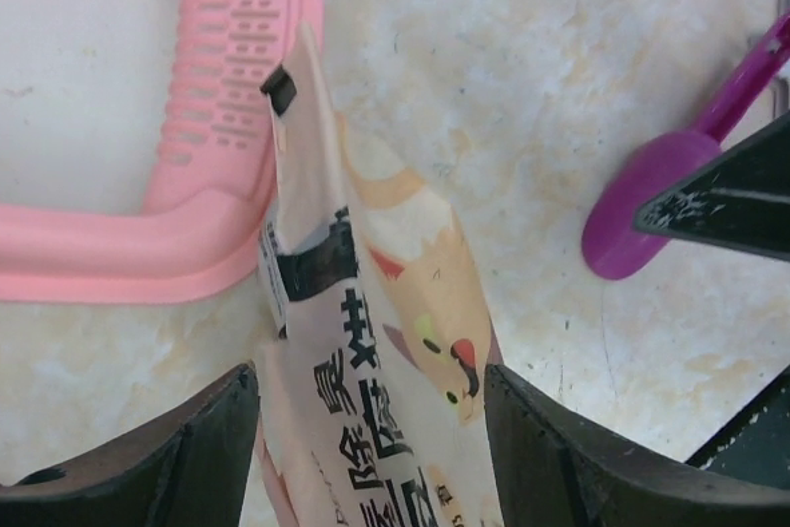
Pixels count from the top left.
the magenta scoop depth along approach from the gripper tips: 181mm
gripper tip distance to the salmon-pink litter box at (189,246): 140mm
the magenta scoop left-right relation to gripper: right
